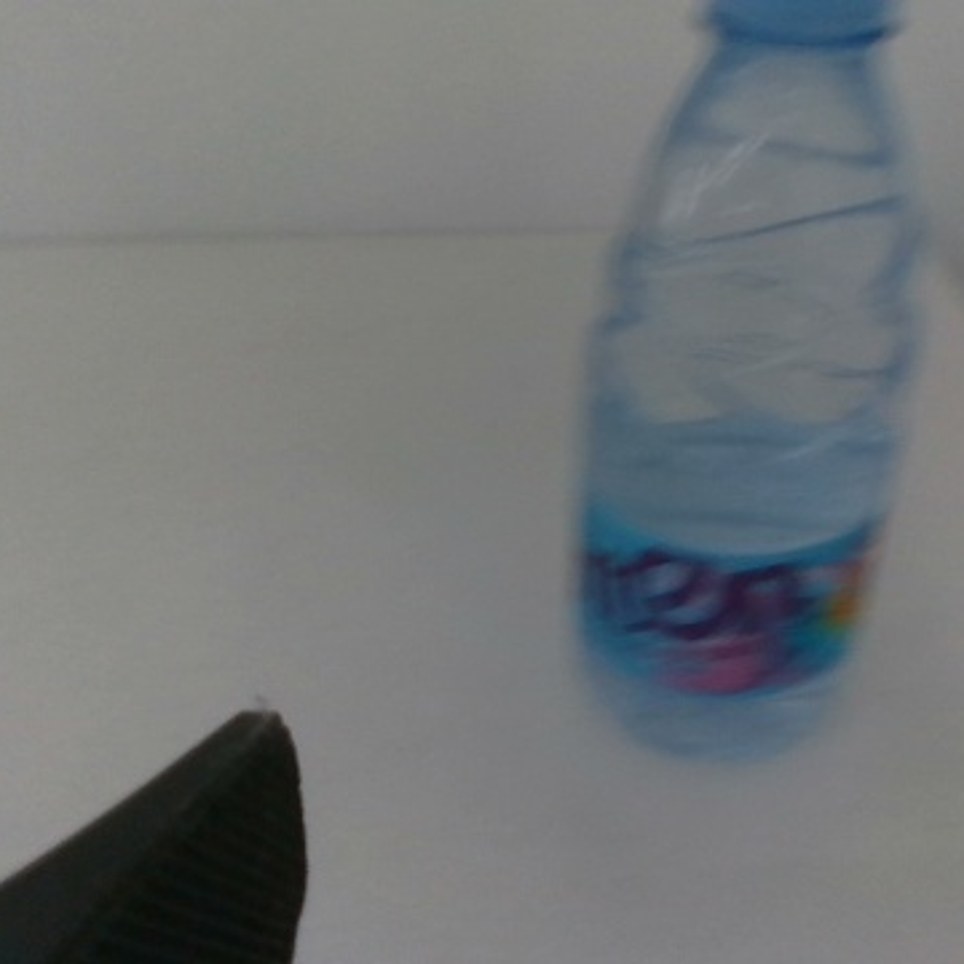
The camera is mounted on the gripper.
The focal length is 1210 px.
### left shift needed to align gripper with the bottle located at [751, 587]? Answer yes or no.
no

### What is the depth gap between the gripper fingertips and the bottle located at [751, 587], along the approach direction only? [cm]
That'd be 11 cm.

